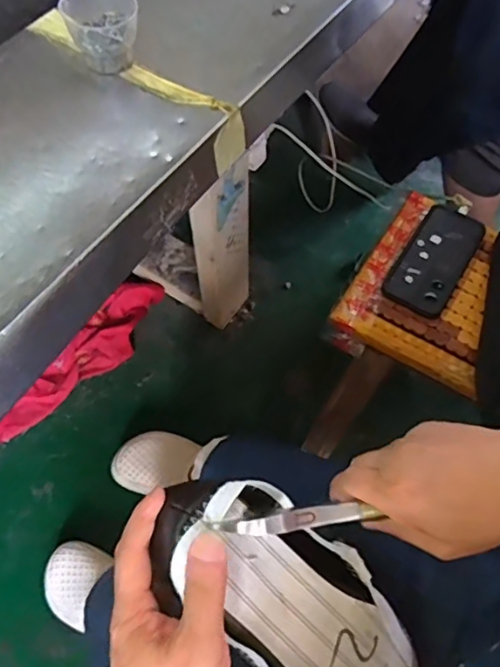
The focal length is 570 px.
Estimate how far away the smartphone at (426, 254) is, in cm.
74.4
